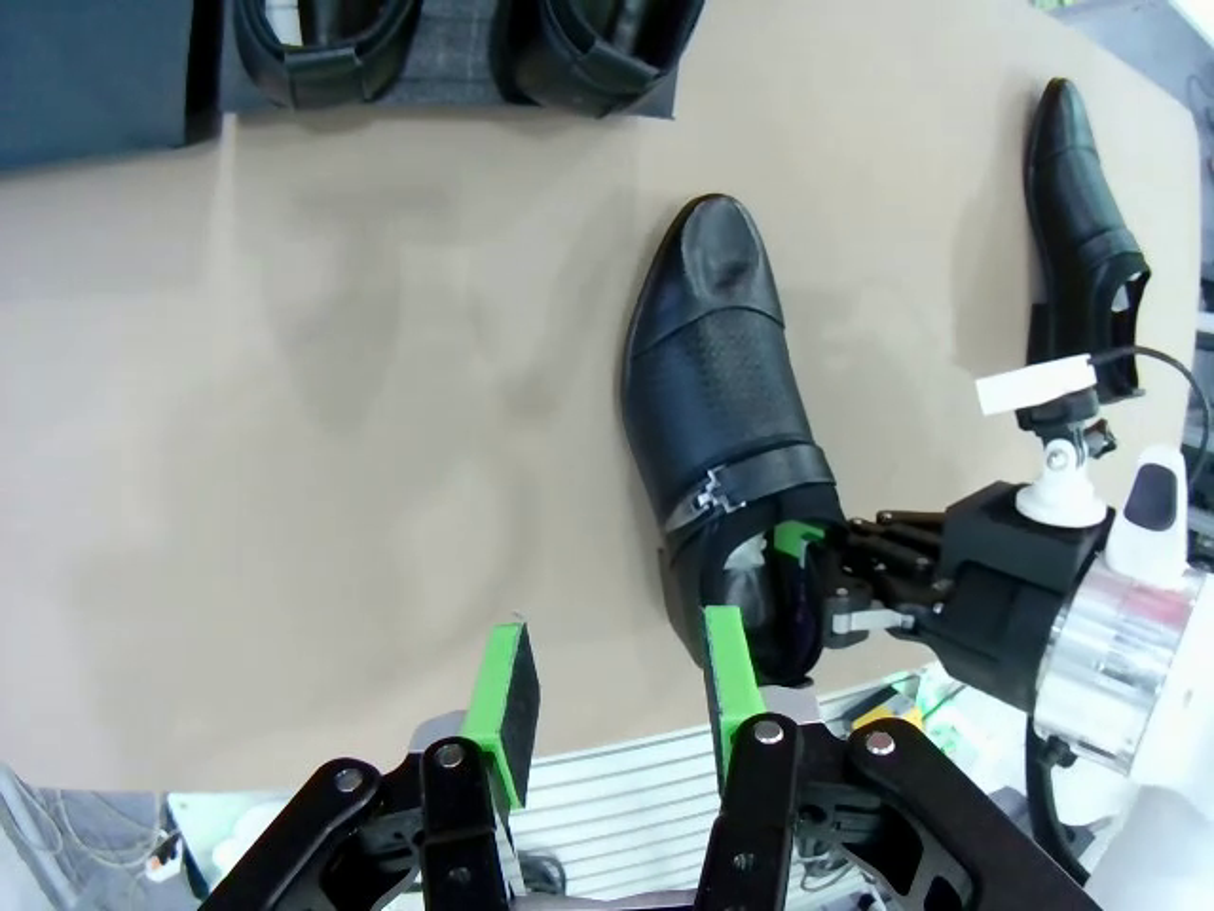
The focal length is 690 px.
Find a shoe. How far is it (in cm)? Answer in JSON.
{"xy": [735, 473], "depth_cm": 34.7}
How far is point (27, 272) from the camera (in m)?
0.272
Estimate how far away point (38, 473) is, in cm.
30.2
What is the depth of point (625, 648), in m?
0.451
